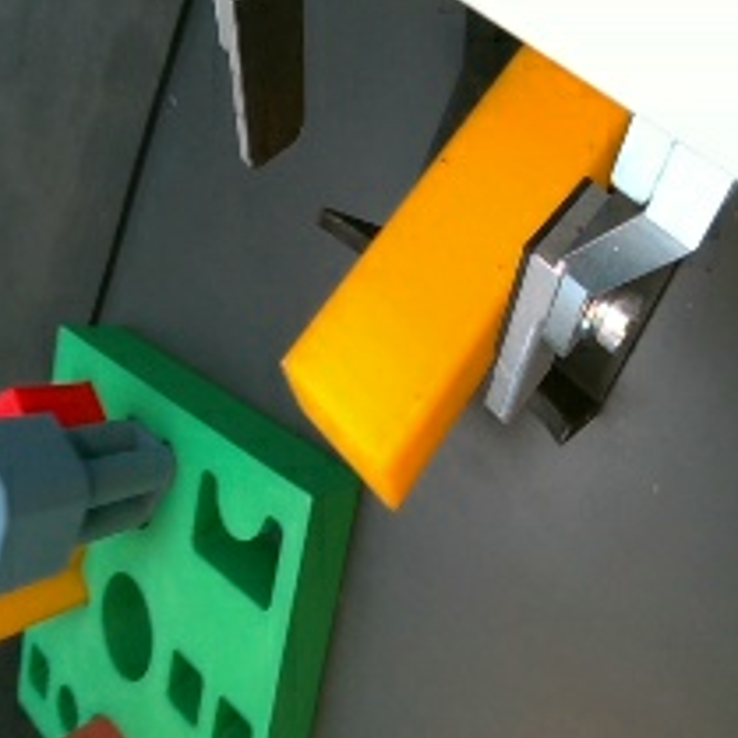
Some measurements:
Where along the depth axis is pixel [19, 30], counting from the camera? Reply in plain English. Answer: Maybe 34.9cm.
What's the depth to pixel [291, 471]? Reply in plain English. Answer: Its depth is about 29.3cm.
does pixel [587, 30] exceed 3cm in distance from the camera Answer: Yes
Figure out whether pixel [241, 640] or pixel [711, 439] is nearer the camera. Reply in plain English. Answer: Pixel [711, 439] is the nearer one.
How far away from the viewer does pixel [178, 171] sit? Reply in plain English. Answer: 38.4cm or so.
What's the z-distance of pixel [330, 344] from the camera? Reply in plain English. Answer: 18.9cm or so.
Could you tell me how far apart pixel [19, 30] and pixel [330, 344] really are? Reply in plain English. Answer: Approximately 31.5cm.
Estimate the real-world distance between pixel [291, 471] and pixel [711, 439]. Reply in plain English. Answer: They're about 19.2cm apart.
